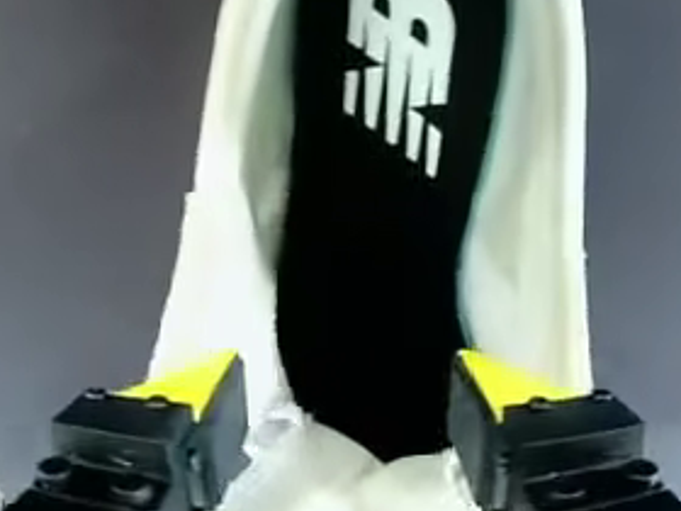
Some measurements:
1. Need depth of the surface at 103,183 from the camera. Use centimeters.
It's about 20.7 centimeters away.
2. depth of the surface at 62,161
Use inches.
I'd estimate 8.1 inches.
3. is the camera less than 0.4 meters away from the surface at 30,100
Yes
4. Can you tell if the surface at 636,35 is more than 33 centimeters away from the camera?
No
